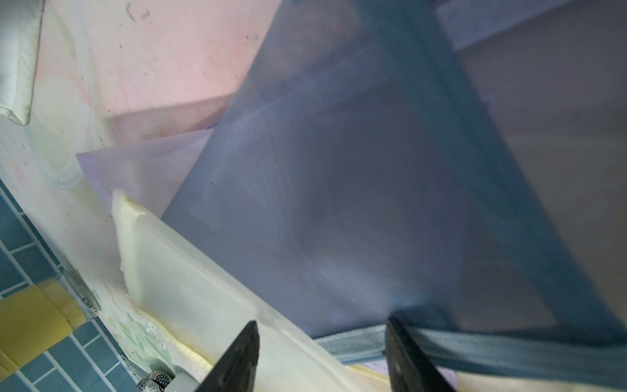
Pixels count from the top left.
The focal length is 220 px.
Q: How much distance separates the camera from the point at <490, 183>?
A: 2.6 inches
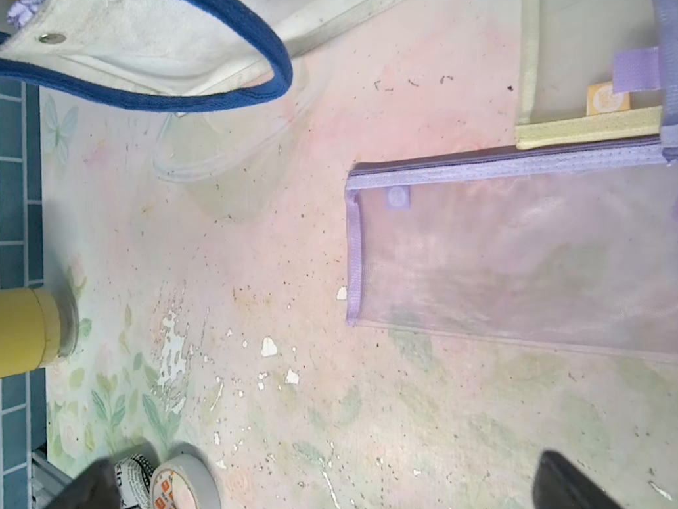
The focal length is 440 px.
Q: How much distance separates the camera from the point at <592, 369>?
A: 11.1 inches
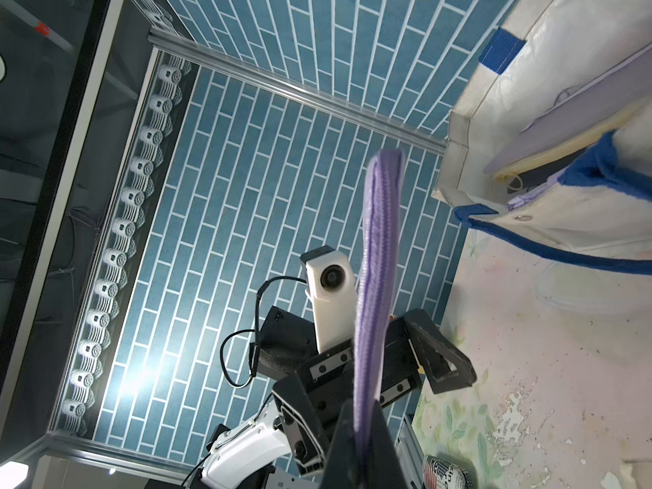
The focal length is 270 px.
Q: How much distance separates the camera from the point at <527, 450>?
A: 14.1 inches
